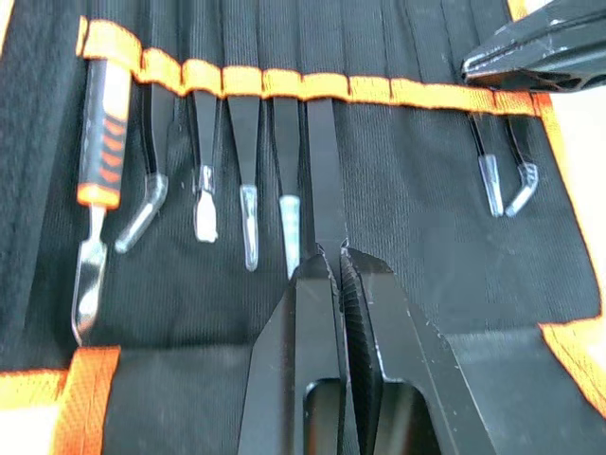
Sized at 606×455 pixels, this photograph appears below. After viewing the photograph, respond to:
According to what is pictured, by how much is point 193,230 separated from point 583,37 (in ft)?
0.490

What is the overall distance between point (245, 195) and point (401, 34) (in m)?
0.097

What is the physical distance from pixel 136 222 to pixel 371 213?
7.3 centimetres

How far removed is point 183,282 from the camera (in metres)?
0.105

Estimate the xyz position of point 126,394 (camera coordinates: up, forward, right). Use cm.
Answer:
(-4.2, 9.2, -4.4)

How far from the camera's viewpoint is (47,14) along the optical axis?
0.382 feet

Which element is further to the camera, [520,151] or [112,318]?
[520,151]

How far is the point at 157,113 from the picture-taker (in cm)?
12.1

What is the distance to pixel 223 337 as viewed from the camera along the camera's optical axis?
0.342ft

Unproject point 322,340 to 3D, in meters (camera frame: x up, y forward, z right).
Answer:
(-0.019, 0.063, 0.003)

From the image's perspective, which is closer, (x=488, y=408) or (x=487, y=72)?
(x=488, y=408)

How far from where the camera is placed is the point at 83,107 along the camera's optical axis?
0.374 ft

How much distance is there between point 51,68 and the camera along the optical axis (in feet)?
0.372

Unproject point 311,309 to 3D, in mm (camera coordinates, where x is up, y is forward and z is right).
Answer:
(-15, 69, 2)

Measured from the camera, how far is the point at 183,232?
117mm

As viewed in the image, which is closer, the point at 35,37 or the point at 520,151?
the point at 35,37

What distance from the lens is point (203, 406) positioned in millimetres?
95

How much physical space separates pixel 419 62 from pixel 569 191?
80 millimetres

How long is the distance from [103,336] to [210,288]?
3.0 cm

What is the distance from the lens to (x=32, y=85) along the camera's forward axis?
0.110 m

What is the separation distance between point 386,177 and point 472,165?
0.038 meters
